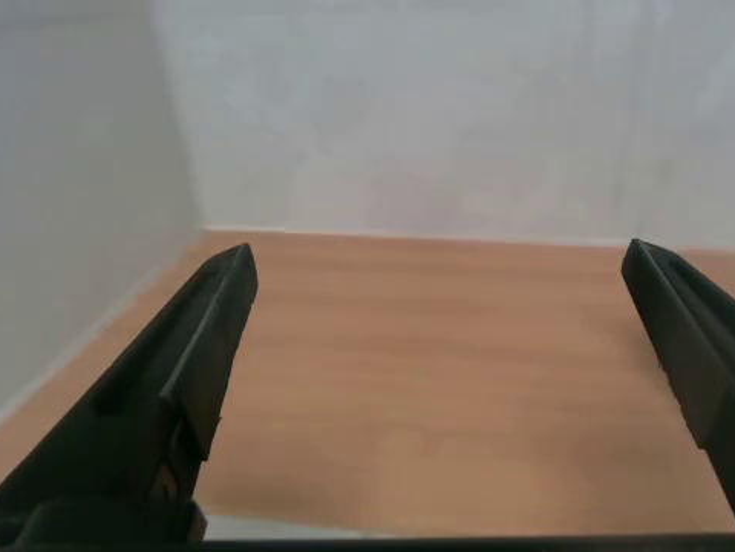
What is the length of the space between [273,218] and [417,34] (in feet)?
1.44

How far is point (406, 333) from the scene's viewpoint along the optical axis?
0.70 m

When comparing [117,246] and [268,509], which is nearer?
[268,509]

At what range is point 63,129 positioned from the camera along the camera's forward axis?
27.16 inches

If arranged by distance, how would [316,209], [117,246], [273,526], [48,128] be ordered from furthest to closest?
1. [316,209]
2. [117,246]
3. [48,128]
4. [273,526]

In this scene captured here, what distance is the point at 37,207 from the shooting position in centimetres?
65.8

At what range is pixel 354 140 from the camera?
0.89 metres

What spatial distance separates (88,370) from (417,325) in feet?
1.43

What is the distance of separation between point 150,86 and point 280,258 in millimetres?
351

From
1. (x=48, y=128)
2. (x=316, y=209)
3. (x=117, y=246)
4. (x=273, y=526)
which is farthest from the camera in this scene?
(x=316, y=209)

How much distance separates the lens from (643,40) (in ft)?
2.40

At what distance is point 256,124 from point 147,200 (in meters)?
0.23

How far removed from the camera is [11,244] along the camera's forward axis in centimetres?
62.5

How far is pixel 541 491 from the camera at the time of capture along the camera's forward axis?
46.6cm

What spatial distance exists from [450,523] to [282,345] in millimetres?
335

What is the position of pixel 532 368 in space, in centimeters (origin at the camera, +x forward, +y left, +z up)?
(62.4, -21.1, -11.9)

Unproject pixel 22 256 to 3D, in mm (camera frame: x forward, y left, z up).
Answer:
(640, 422, 23)

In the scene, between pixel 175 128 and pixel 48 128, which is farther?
pixel 175 128

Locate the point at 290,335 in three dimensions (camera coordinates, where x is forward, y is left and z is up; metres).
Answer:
(0.708, 0.107, -0.082)

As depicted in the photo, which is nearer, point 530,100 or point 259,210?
point 530,100

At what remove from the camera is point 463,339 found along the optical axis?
68.5cm

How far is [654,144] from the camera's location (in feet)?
2.64

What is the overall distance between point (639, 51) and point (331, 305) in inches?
24.30
